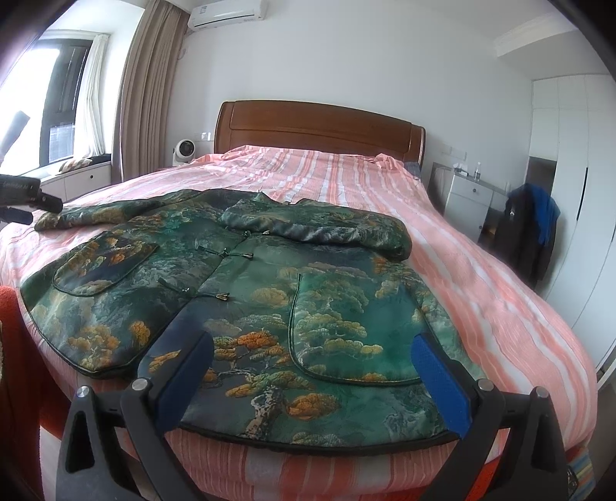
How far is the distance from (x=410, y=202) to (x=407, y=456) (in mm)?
1259

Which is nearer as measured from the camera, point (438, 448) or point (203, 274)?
point (438, 448)

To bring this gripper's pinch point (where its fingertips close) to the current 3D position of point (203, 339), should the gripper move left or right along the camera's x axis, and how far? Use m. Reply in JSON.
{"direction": "left", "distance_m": 0.048}

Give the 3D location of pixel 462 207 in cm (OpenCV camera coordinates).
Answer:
(136.7, -51.1, 175.2)

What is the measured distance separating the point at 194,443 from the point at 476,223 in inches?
94.46

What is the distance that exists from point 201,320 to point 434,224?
0.801 metres

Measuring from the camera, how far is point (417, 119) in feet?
6.096

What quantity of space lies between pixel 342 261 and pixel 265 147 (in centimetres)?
180.9

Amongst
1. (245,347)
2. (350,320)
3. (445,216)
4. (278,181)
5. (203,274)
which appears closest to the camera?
(245,347)

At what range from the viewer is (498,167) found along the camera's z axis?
194.5cm

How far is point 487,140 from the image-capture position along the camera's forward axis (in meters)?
1.829

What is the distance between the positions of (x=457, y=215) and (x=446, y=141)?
0.856m

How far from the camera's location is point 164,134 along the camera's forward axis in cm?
201.9

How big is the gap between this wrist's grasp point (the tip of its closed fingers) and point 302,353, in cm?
5.3

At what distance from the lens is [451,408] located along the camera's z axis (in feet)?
0.205

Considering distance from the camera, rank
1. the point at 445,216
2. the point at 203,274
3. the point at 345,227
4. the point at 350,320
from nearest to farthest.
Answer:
1. the point at 350,320
2. the point at 203,274
3. the point at 345,227
4. the point at 445,216

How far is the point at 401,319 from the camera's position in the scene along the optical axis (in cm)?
22.3

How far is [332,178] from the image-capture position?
5.013 feet

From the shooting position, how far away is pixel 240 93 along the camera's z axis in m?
1.858

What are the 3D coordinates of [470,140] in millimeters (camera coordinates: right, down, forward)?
(1749, -1350, 1870)

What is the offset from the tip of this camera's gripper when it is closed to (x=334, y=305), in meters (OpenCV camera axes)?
(0.024, 0.002, 0.099)

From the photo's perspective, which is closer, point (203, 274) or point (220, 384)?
point (220, 384)

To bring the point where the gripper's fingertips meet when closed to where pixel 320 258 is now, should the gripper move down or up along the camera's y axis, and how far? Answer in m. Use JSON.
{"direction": "up", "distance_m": 0.046}

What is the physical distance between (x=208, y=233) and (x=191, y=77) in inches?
104.29

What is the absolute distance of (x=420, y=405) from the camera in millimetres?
136

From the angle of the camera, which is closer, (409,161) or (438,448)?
(438,448)

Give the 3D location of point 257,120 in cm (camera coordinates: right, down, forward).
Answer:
(-46.3, -131.7, 185.4)
